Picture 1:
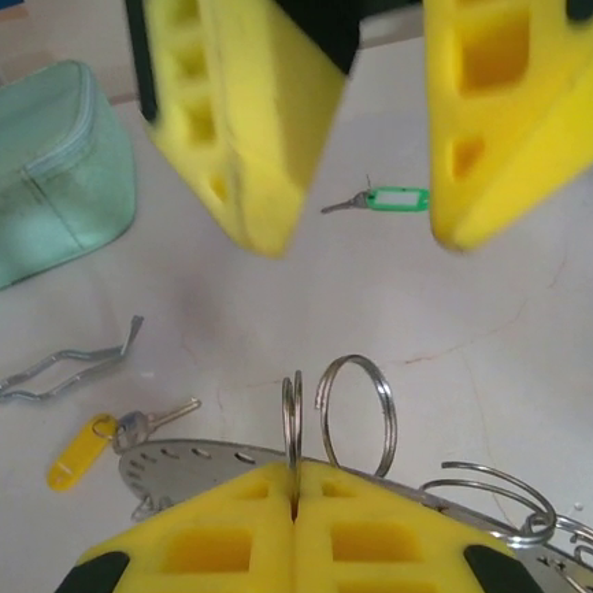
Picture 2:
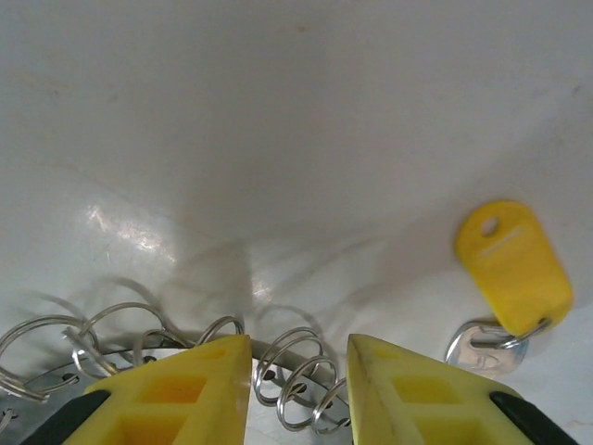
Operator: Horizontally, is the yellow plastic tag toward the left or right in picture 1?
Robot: Left.
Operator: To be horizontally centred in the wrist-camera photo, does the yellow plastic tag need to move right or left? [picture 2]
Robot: Left.
